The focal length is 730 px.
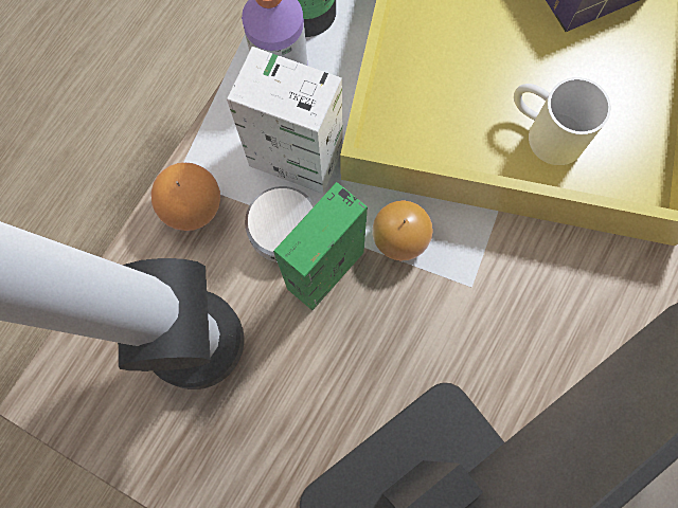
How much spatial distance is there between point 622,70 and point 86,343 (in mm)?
727

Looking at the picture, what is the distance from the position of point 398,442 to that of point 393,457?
17 mm

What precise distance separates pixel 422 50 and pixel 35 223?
113.5cm

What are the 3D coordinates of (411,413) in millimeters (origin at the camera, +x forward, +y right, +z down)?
(795, 79, 174)

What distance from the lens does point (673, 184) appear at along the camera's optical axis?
2.834 feet

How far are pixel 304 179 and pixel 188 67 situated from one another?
107.0 centimetres

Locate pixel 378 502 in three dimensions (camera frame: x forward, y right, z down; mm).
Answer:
(771, 42, 263)

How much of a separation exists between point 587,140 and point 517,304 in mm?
200

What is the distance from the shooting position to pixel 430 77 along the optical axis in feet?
2.987

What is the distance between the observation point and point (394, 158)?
805 millimetres

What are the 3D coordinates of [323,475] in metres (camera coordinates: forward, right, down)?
(0.779, -0.016, 0.237)

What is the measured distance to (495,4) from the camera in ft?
3.075

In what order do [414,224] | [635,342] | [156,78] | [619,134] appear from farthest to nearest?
1. [156,78]
2. [619,134]
3. [414,224]
4. [635,342]

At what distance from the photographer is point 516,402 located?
0.807 metres

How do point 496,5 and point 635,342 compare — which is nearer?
point 635,342

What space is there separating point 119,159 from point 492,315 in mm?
1177

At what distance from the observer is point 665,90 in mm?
902

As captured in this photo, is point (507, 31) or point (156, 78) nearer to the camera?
point (507, 31)

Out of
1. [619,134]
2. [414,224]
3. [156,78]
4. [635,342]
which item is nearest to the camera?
[635,342]

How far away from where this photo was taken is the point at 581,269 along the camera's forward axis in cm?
84.6

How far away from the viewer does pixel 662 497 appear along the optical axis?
0.737 meters

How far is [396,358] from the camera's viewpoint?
32.32 inches

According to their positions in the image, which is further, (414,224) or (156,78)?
(156,78)
